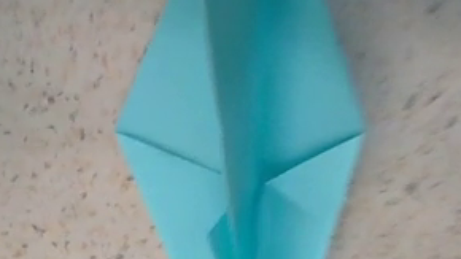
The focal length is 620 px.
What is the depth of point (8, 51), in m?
0.273
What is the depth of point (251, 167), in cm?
23.2
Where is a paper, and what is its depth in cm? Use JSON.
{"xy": [242, 126], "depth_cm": 23.0}
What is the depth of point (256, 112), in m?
0.235
